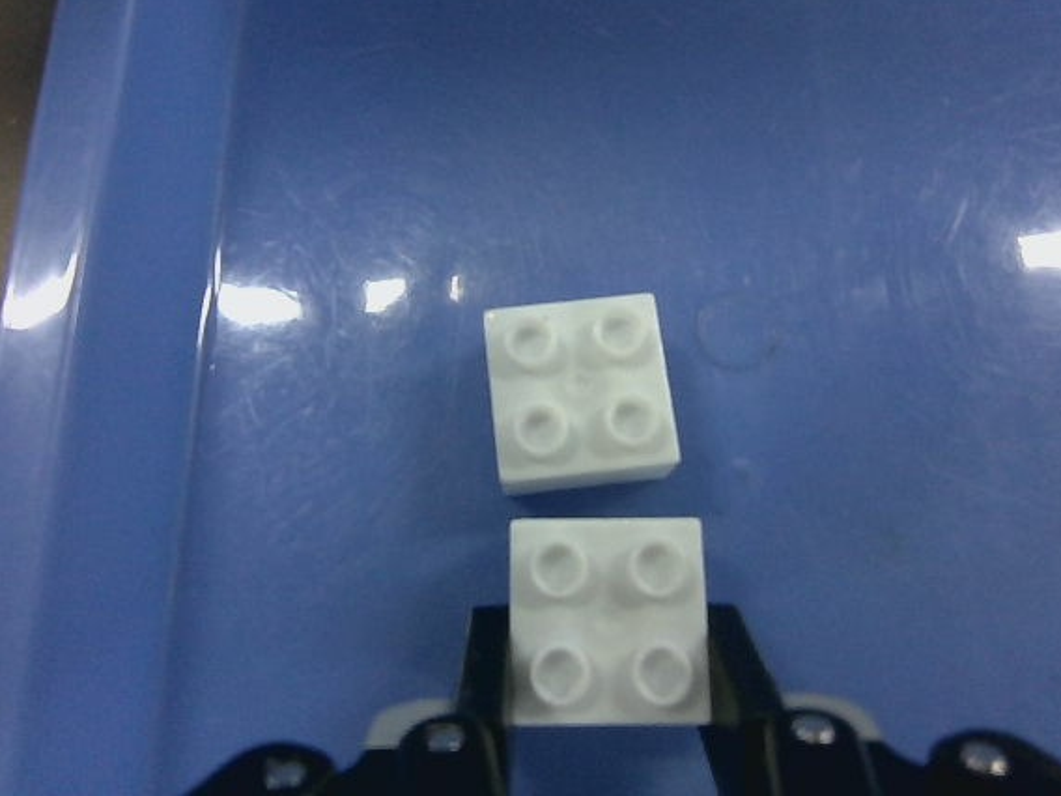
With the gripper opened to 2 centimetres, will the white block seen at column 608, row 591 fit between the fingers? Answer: Nope
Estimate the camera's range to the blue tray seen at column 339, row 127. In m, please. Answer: 0.190 metres
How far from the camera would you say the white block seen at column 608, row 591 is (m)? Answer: 0.138 metres
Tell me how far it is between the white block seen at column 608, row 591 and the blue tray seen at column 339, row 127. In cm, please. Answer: 11.6 centimetres
